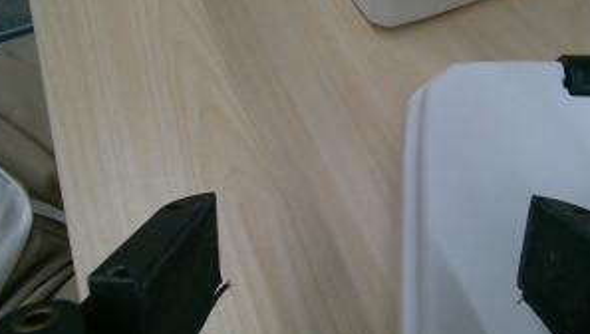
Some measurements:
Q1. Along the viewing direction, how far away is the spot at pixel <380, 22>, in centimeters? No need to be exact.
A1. 20 centimeters or so.

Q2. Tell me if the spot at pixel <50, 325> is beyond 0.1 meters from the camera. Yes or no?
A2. No.

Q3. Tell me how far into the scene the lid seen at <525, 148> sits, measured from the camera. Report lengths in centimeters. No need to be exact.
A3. About 14 centimeters from the camera.

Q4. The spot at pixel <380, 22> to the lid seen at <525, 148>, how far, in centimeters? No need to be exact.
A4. Looks like 9 centimeters.

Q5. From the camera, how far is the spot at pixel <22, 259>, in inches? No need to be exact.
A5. It's roughly 11 inches from the lens.

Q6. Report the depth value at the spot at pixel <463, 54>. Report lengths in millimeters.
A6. Close to 198 millimeters.

